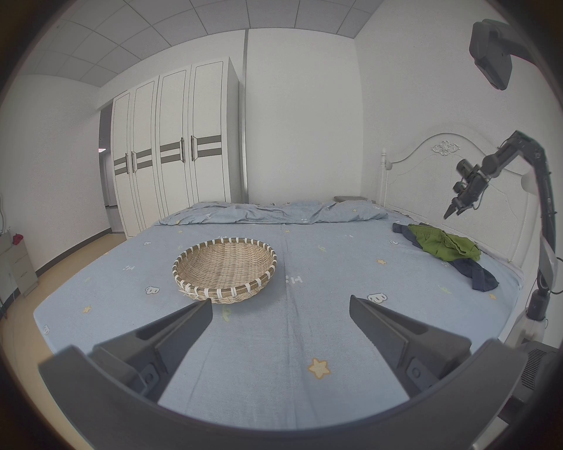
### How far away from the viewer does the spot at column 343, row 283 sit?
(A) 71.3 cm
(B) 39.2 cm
B

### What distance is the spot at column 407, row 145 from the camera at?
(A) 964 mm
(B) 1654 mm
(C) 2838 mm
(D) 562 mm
A

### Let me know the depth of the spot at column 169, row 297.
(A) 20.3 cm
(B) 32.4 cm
B

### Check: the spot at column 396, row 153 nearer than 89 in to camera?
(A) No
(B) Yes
B

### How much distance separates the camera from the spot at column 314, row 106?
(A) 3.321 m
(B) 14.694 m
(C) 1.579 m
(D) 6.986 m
C

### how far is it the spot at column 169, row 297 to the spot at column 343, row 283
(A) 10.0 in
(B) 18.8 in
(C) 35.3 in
B

